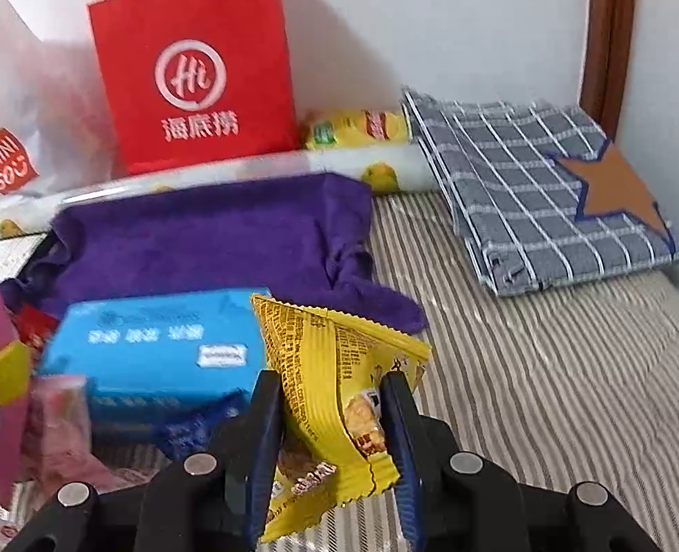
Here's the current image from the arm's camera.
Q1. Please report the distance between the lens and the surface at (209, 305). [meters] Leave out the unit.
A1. 0.258

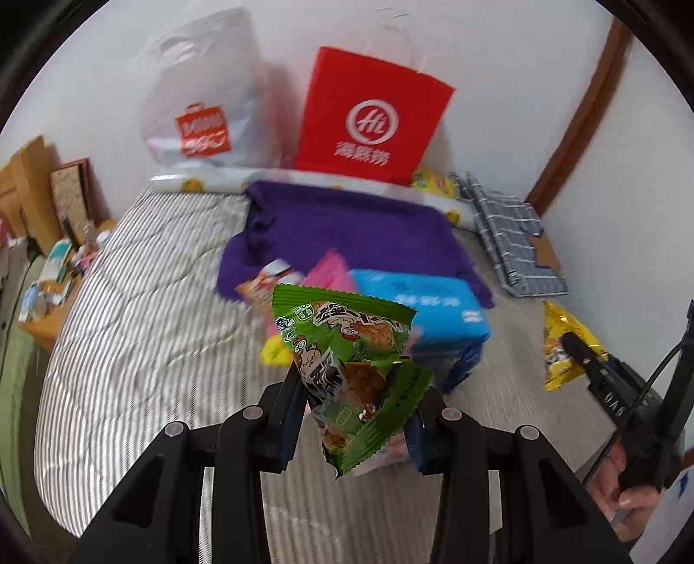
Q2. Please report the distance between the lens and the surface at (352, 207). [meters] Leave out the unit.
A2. 0.445

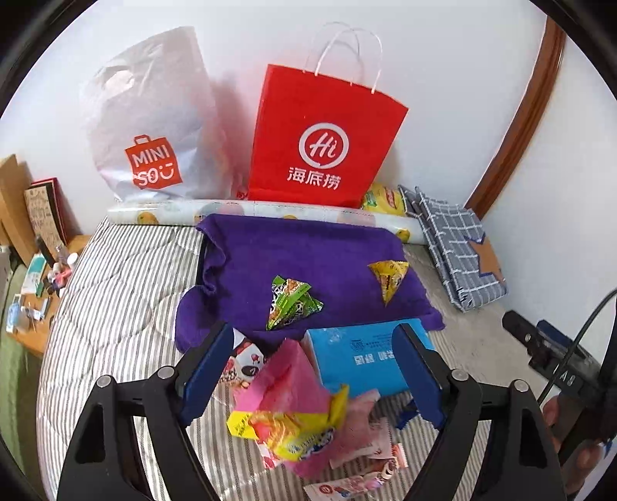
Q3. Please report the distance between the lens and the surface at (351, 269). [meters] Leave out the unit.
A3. 0.397

